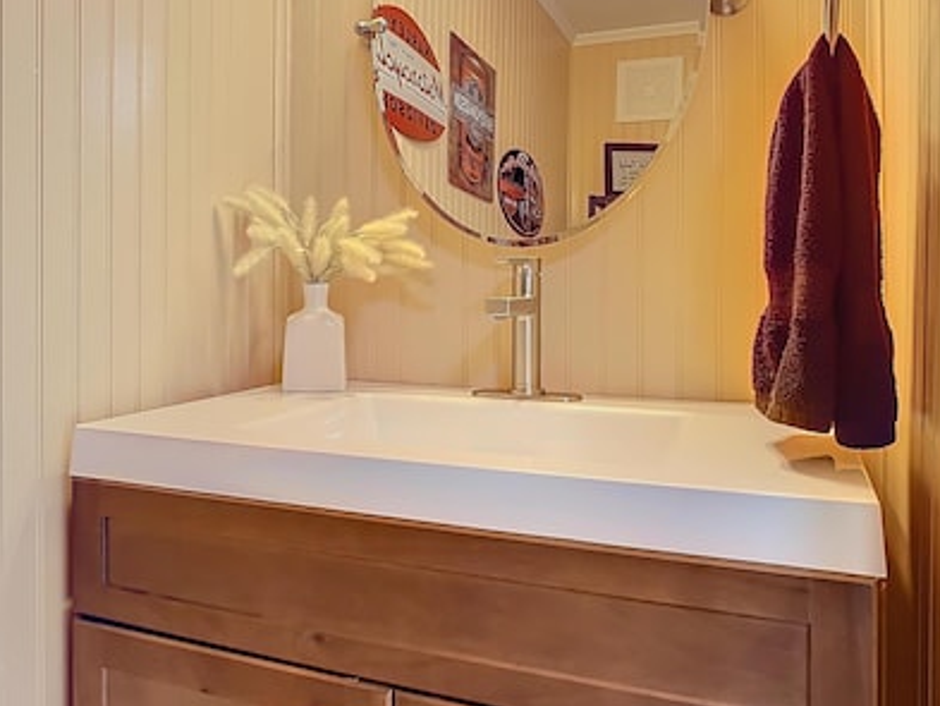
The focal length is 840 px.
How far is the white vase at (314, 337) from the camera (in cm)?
133.1
